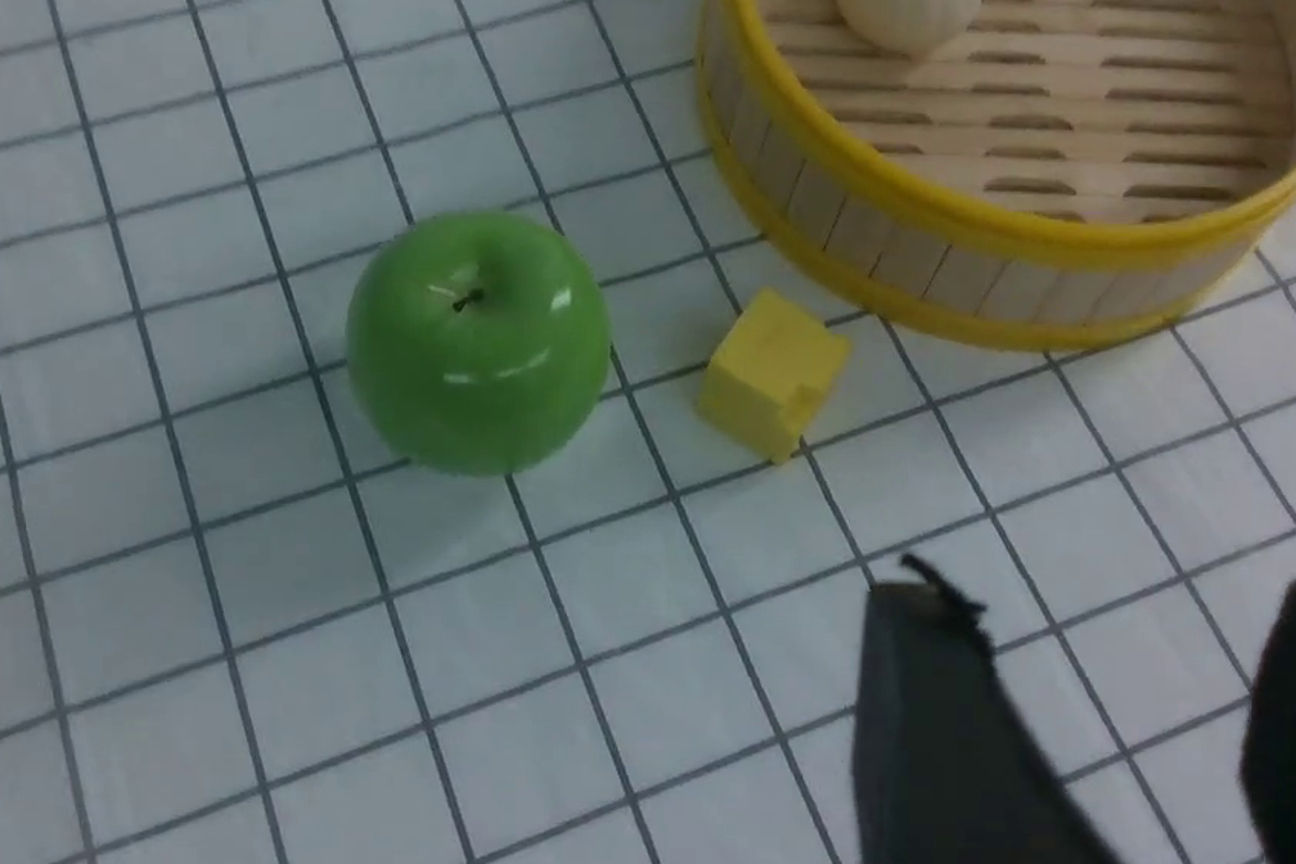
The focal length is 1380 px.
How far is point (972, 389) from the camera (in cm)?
47.0
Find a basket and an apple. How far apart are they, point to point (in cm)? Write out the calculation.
Basket: at (1011, 235), depth ≈ 42.2 cm
Apple: at (480, 331), depth ≈ 38.9 cm
Difference across the image ≈ 16.2 cm
Depth difference = 42.2 - 38.9 = 3.3 cm
Total distance = √(difference across the image² + depth difference²) = √(16.2² + 3.3²) = 16.5 cm
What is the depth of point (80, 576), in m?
0.414
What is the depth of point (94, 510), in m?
0.426
